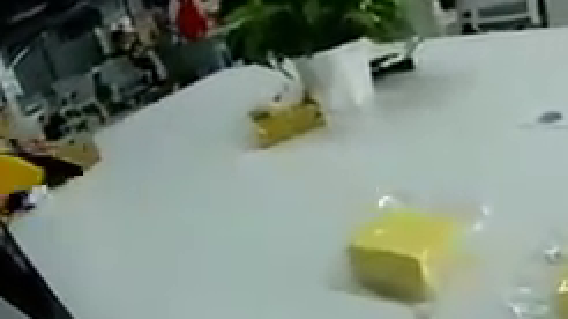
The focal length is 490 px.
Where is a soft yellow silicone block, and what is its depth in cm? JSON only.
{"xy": [400, 255], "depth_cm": 40.4}
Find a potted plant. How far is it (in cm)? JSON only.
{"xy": [312, 12], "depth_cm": 80.7}
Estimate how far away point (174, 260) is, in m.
0.601
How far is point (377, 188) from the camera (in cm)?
62.2
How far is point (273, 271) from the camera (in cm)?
51.3
